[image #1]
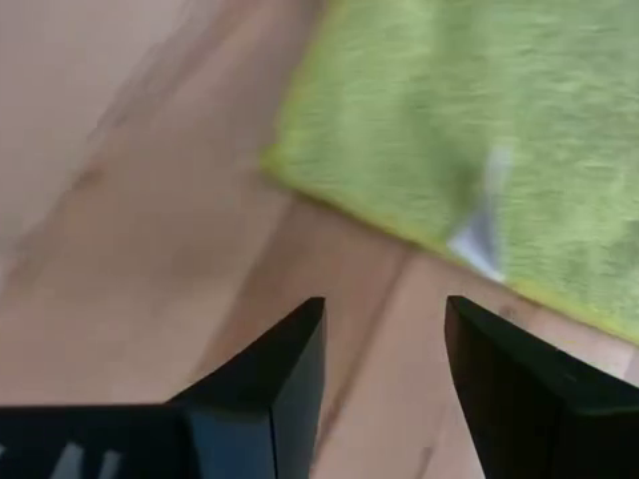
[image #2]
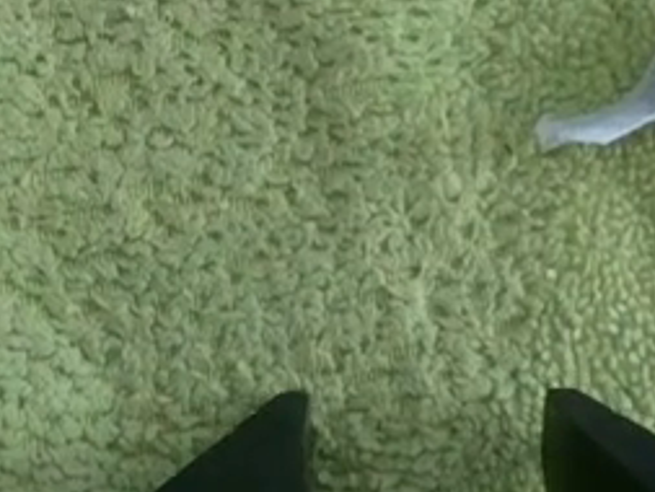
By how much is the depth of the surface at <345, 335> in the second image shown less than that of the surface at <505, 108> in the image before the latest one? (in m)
0.020 m
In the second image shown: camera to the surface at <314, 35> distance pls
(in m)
about 0.125 m
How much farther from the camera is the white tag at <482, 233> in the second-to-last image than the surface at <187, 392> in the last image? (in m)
0.022 m
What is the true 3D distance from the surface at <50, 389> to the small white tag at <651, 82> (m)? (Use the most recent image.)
about 0.097 m
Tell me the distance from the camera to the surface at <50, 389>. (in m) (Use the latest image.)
about 0.109 m
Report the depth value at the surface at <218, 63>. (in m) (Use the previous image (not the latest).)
about 0.117 m
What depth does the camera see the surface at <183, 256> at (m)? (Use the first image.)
about 0.114 m
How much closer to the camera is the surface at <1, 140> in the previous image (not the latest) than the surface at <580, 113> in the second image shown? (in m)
0.021 m
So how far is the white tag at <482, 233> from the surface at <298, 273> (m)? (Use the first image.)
about 0.059 m
